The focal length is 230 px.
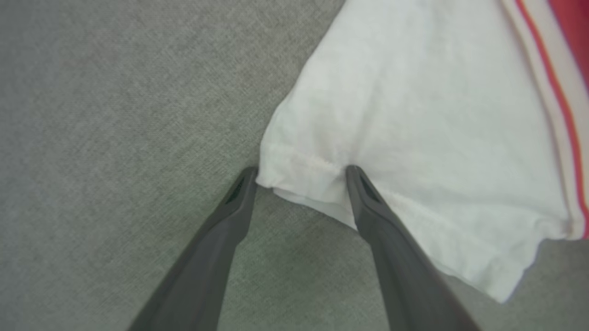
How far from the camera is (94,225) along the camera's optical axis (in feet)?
0.270

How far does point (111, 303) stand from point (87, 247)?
28mm

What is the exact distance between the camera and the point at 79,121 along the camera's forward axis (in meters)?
0.074

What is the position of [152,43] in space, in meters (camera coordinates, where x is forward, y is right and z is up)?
(0.075, -0.048, 0.039)

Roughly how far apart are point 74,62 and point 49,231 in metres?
0.066

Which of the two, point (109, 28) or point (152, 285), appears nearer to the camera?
point (109, 28)

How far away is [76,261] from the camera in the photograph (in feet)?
0.282

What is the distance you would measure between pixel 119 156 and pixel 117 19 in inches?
1.80

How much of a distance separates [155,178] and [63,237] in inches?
1.83

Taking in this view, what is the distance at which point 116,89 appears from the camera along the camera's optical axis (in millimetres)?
74

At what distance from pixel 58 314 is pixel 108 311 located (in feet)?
0.087

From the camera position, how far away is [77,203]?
8.1 cm

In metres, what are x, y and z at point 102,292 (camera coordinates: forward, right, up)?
(0.089, -0.080, -0.056)

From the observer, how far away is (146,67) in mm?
76

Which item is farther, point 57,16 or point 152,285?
point 152,285

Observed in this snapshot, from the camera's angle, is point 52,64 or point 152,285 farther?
point 152,285

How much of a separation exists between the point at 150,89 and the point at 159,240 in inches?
2.29

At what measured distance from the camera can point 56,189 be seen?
3.13 inches

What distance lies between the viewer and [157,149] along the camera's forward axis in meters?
0.080

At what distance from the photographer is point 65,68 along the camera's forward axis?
0.071 meters

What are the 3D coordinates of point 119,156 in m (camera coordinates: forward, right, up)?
(0.077, -0.061, 0.000)
